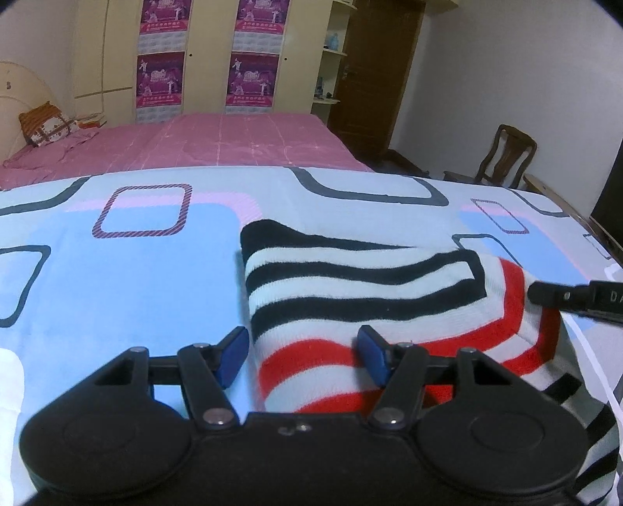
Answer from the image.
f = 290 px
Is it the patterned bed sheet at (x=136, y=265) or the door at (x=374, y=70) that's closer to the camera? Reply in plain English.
It looks like the patterned bed sheet is nearer.
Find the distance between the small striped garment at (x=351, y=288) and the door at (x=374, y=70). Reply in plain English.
Roughly 3.14 meters.
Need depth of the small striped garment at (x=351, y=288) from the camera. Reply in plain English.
0.19 meters, roughly.
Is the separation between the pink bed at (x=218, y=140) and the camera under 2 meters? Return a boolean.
true
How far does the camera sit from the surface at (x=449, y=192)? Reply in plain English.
Somewhere near 0.47 meters.
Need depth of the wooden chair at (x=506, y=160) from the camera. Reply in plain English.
That's 1.73 meters.
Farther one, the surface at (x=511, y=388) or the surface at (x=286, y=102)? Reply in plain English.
the surface at (x=286, y=102)
